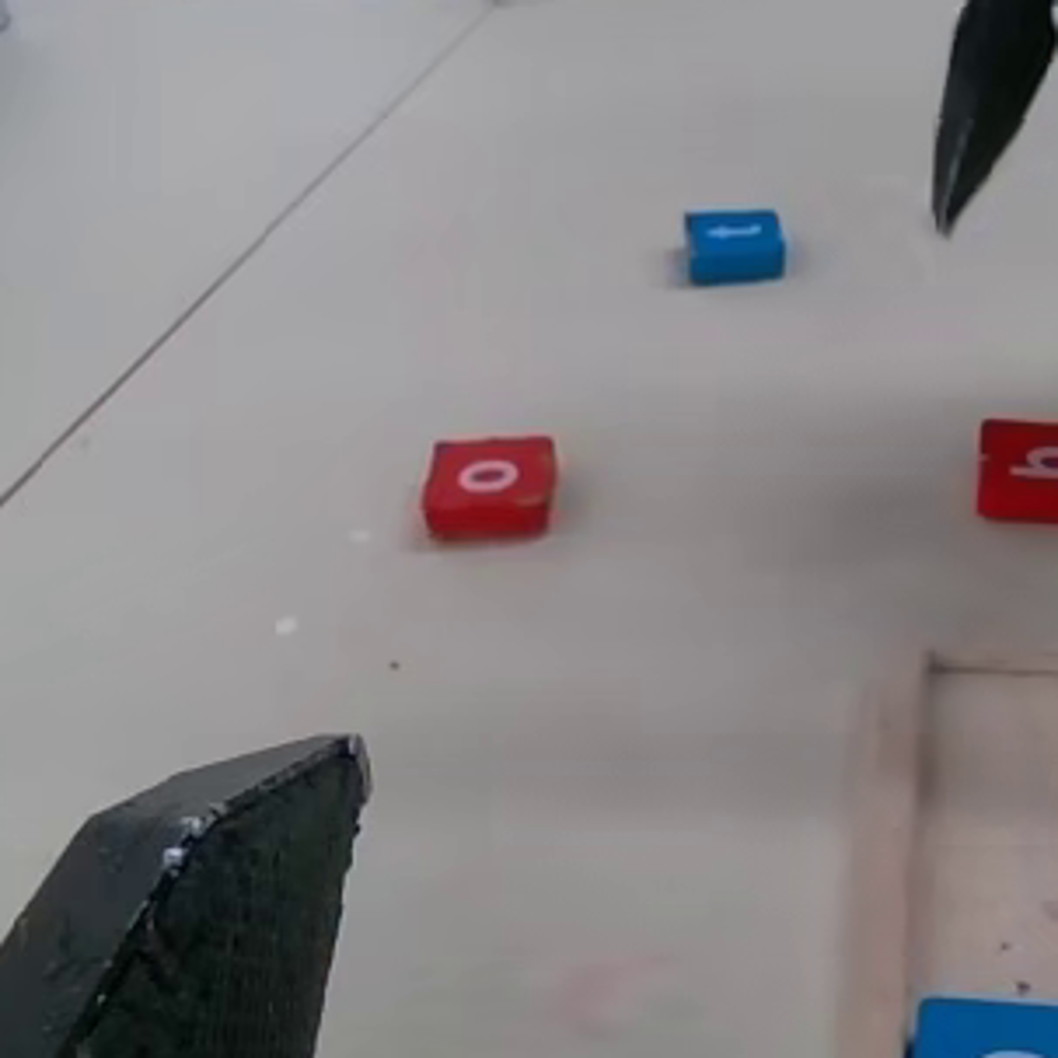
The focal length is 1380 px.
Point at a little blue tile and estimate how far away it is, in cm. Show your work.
Pixel: (731, 249)
Opposite edges: (686, 247), (787, 247)
Apparent size = 787 − 686 = 101 px
Physical size ≈ 3.0 cm
Distance from the camera = focal length × physical size ÷ apparent size = 1380 × 3.0 ÷ 101 = 41.0 cm
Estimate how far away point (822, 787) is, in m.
0.250
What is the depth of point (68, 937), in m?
0.068
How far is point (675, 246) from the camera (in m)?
0.431
